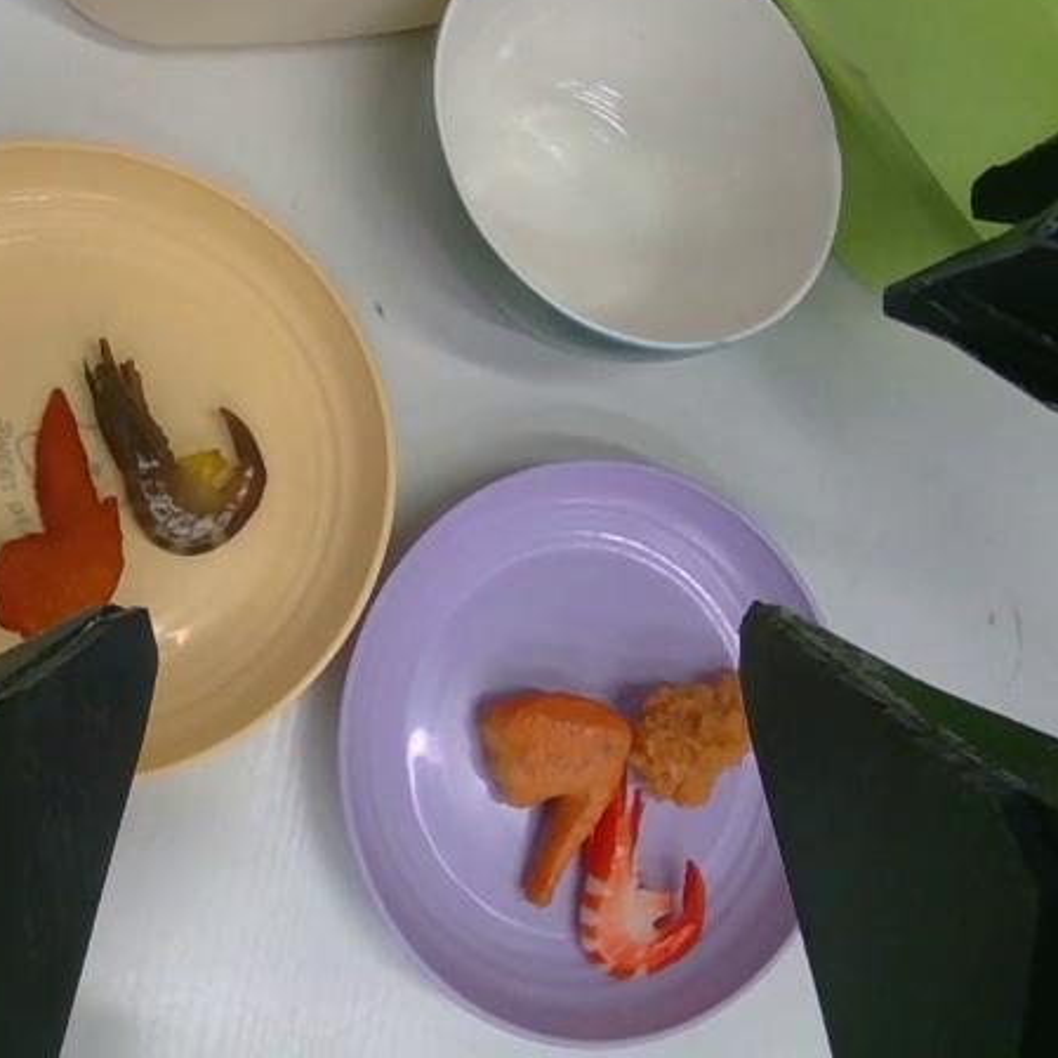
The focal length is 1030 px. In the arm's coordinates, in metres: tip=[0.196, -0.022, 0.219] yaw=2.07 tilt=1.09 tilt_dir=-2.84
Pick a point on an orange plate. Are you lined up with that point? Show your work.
Orange plate: pixel (24, 246)
Going straight down, the gripper lands at: (238, 659)
Offset right in the picture ≈ -0.075 m
Offset up in the picture ≈ 0.131 m
Picture right, in the arm's axes = (cos(yaw), sin(yaw)) = (cos(2.07), sin(2.07)) = (-0.479, 0.878)
Picture up, in the arm's axes = (-sin(yaw), cos(yaw)) = (-0.878, -0.479)
Move = offset right × picture right + offset up × picture up = -0.075 × (-0.479, 0.878) + 0.131 × (-0.878, -0.479) = (-0.079, -0.129) m
Goal = tip + move = (0.196, -0.022) + (-0.079, -0.129) = (0.117, -0.151) m
Distance to move = √((-0.079)² + (-0.129)²) = 0.151 m
Lined up (within 0.02 m)? 0.151 ≥ 0.02, so no
